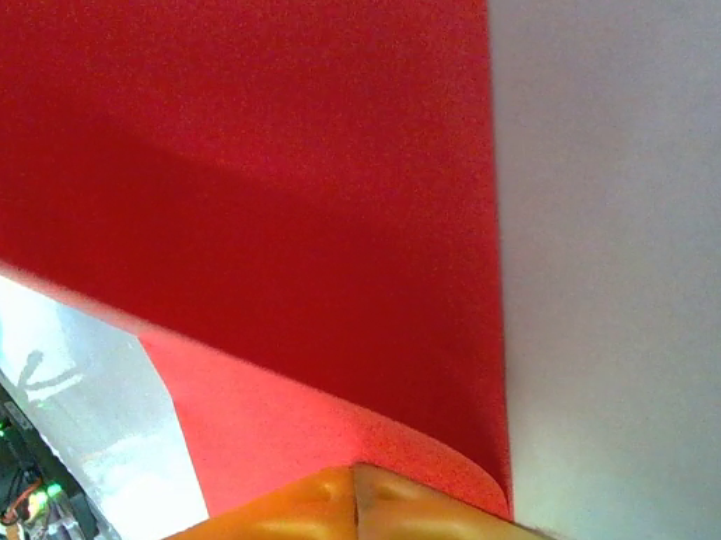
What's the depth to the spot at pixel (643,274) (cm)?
around 4.7 centimetres
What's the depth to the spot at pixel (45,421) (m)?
around 0.349 metres
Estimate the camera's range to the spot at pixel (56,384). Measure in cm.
around 26.0 centimetres
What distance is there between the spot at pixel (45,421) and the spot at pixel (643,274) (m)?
around 0.393 metres
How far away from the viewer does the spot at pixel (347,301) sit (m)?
around 0.072 metres
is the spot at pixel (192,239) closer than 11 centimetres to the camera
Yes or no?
yes
